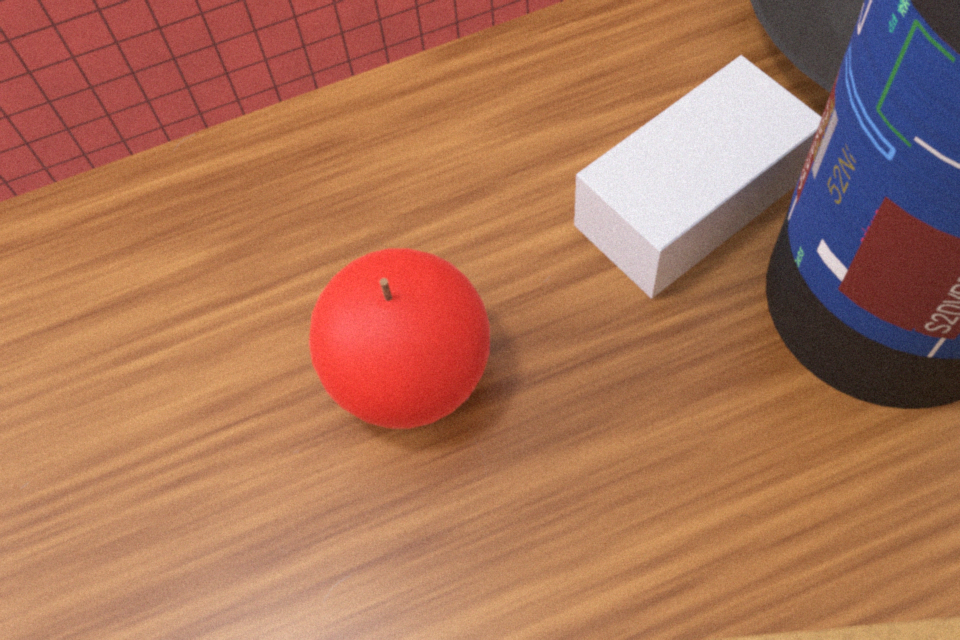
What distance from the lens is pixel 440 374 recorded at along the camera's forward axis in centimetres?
31.2

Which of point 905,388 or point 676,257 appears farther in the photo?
point 676,257

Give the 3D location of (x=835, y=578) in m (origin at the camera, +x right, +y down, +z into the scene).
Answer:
(0.112, 0.081, 0.317)

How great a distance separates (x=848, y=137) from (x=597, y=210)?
10.7cm

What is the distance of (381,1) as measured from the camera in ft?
2.607

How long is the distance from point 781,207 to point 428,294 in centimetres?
15.2

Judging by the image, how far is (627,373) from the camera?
1.163 ft

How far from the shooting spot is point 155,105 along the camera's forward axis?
79.2cm

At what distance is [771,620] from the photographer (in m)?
0.313

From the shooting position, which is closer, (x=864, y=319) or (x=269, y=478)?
(x=864, y=319)

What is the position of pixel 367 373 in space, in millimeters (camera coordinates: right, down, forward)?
(-34, 16, 309)

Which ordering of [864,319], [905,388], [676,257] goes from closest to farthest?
[864,319] → [905,388] → [676,257]

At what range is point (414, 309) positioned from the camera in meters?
0.310

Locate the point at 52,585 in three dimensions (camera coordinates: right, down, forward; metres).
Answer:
(-0.141, 0.087, 0.332)

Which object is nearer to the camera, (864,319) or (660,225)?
(864,319)

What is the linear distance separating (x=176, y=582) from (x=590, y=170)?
0.197m

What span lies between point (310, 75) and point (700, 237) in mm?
551

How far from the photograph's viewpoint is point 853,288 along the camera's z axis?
0.980 feet

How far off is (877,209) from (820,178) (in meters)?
0.028

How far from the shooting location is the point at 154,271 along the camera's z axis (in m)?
0.386

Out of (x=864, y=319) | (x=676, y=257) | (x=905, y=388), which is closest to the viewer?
(x=864, y=319)

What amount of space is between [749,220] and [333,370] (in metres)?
0.168

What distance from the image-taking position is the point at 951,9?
8.30 inches
